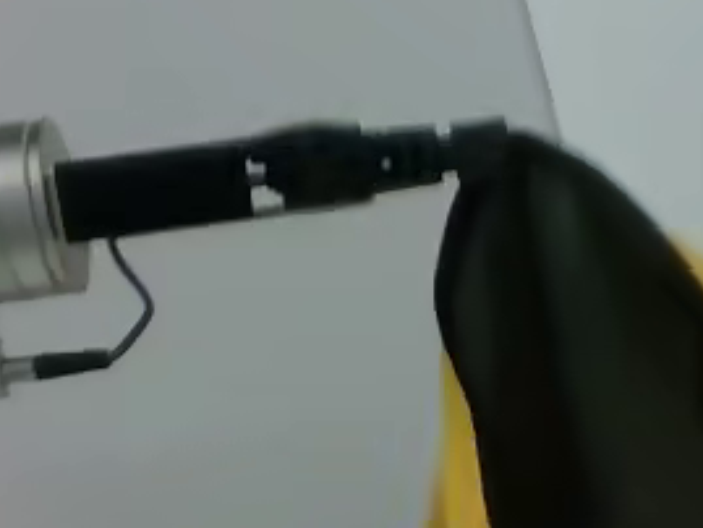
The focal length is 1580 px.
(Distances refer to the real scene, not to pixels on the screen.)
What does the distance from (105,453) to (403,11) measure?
31.4 cm

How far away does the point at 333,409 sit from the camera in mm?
845

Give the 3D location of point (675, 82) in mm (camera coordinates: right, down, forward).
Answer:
(168, -94, 823)

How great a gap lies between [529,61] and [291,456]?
0.290m

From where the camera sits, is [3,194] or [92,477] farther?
[92,477]

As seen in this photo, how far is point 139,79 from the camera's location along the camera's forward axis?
0.855 meters

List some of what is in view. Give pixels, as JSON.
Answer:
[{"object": "dark towel", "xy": [604, 474]}]

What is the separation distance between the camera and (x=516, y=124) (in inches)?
37.00

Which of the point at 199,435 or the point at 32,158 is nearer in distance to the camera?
the point at 32,158

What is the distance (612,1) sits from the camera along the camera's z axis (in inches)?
34.15

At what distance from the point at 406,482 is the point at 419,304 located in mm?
101

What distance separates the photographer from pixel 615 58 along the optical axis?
0.873 metres

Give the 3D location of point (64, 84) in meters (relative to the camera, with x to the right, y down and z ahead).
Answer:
(-0.146, -0.090, 0.838)

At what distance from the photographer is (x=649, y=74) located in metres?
0.843

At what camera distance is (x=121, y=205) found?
486 mm

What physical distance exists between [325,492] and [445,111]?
0.782 ft

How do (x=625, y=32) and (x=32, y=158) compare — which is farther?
(x=625, y=32)

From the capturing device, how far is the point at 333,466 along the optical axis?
2.741 feet
